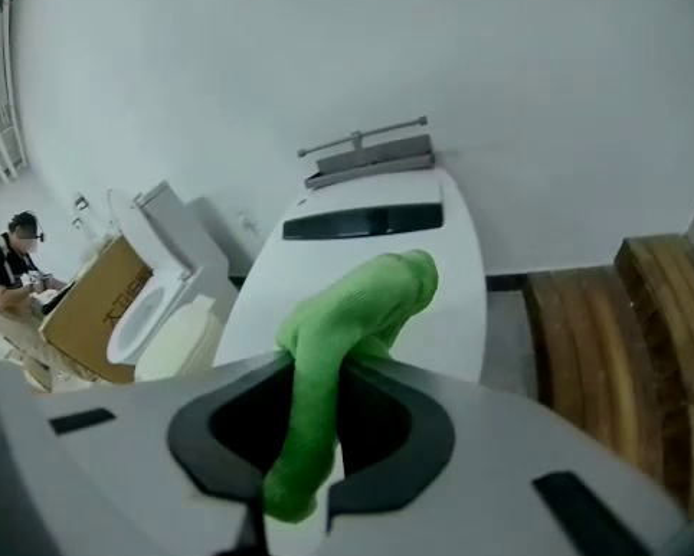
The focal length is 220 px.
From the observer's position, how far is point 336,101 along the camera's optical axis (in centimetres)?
36.8

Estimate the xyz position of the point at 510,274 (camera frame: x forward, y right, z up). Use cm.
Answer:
(63.6, 53.0, -0.2)

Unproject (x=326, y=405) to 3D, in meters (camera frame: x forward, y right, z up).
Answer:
(0.094, -0.008, -0.058)

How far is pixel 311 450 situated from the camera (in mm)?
90

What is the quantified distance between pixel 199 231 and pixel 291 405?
0.826 metres

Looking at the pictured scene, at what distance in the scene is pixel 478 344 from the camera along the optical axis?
0.216m

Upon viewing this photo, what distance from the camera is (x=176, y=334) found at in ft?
1.565

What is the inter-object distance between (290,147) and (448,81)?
389mm

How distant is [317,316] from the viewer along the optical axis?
100mm

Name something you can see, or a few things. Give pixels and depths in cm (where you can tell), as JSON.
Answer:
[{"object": "cloth", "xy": [370, 296], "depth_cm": 10.2}, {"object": "cardboard box", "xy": [97, 306]}, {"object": "toilet lid", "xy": [449, 247], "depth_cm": 28.7}, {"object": "wooden platform", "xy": [606, 317]}]

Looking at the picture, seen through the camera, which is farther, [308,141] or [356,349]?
[308,141]

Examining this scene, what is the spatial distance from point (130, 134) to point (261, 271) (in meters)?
0.888

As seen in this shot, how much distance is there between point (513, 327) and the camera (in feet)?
2.241

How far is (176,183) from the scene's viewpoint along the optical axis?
2.168 ft

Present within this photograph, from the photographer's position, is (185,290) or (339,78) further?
(185,290)

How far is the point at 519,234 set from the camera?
516 mm

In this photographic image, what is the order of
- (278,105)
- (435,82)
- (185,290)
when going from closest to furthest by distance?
(435,82) < (278,105) < (185,290)

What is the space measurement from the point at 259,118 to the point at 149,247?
645 mm
